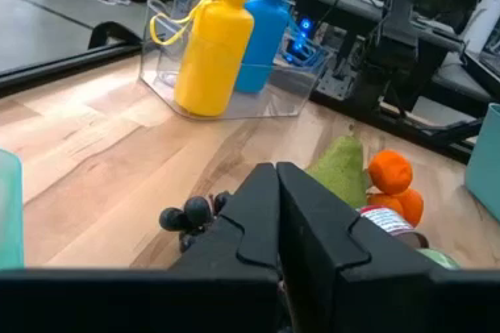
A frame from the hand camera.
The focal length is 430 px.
How much space is there between your fingertips and the yellow bottle?
[A] 87 millimetres
[B] 41 millimetres
[C] 384 millimetres
[D] 182 millimetres
Answer: [C] 384 millimetres
